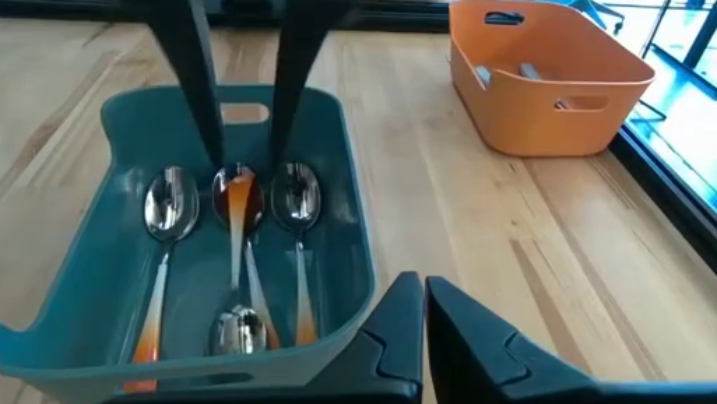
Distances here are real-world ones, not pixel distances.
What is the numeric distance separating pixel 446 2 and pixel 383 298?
0.67 metres

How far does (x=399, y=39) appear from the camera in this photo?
59.9 cm

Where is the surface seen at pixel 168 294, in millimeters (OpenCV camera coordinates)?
(-110, 54, 271)

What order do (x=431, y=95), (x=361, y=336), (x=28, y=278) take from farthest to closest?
(x=431, y=95)
(x=28, y=278)
(x=361, y=336)

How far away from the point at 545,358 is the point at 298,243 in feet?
0.81

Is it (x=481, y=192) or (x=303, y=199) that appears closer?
(x=303, y=199)

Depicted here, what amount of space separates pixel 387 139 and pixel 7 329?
302 millimetres

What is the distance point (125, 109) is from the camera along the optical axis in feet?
0.95

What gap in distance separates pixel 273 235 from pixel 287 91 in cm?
13.4

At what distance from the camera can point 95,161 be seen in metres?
0.37

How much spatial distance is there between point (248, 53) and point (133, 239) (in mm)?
317

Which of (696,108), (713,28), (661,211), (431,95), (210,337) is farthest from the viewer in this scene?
(713,28)

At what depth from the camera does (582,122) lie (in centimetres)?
36.6

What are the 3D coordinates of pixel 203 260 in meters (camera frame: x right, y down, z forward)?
(-0.097, 0.037, 0.290)

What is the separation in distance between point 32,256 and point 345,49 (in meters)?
0.40

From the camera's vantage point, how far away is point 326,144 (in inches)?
12.21

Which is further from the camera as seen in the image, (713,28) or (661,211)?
(713,28)

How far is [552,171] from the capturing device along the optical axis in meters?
0.38

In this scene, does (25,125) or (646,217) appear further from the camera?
(25,125)

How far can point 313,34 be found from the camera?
0.18m

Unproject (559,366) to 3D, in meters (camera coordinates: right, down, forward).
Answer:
(0.028, 0.023, 0.061)

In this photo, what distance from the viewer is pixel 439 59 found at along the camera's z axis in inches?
21.94

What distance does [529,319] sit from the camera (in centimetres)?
26.6
